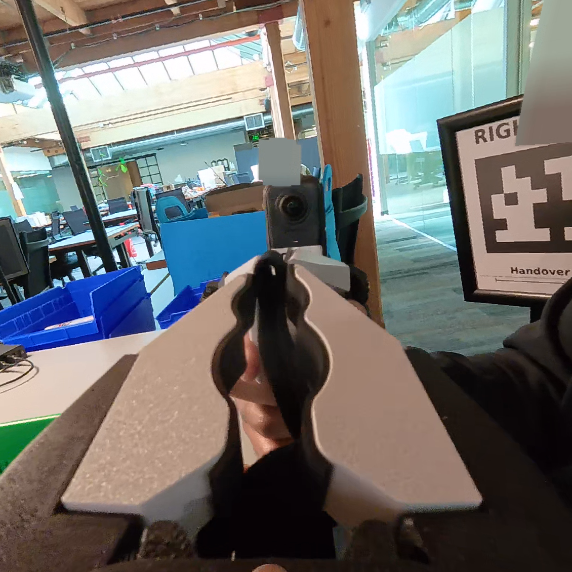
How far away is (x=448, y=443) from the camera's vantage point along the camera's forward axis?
0.071 metres

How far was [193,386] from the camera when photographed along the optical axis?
83 mm

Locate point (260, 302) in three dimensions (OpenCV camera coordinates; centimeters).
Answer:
(-0.9, 0.7, 14.2)

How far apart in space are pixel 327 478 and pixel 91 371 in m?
0.594

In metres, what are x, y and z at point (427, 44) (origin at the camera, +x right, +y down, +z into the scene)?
(1.346, -2.285, 4.201)

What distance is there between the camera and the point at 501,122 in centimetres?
59.7

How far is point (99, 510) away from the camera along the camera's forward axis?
0.060 metres

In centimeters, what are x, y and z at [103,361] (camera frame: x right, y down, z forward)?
(-28.3, 12.0, 60.7)

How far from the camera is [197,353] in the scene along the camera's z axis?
0.093 metres

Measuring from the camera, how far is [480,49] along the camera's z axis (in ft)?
10.673

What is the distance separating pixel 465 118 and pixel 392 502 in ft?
2.222

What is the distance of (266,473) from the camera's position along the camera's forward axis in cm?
23.1

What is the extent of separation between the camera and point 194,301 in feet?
3.068

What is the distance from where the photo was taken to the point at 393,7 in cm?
441.7
